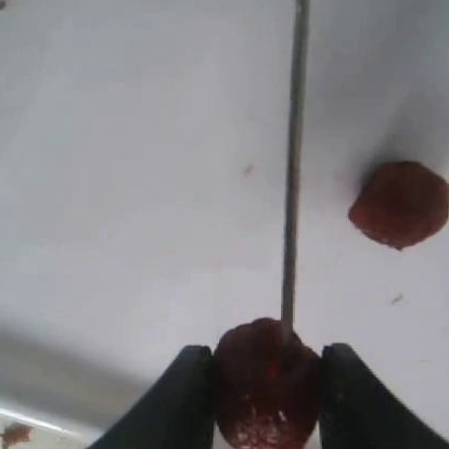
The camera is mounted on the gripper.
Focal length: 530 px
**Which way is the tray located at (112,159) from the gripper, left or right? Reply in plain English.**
Aligning the TCP with the tray located at (112,159) requires a shift to the left.

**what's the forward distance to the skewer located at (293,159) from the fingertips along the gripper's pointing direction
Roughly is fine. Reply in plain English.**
Depth-wise, along the approach, the skewer located at (293,159) lies in front of the fingers by 2 inches.

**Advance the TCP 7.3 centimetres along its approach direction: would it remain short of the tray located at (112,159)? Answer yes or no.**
no

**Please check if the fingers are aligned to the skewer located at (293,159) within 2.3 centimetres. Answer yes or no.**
no

